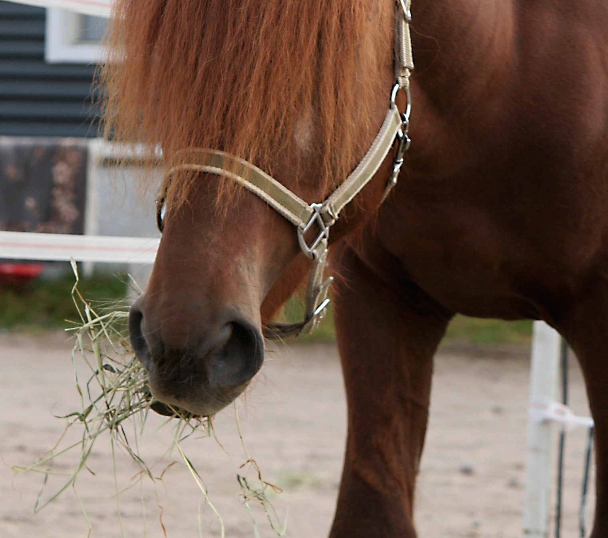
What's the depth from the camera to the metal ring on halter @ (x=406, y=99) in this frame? approximately 128.0 centimeters
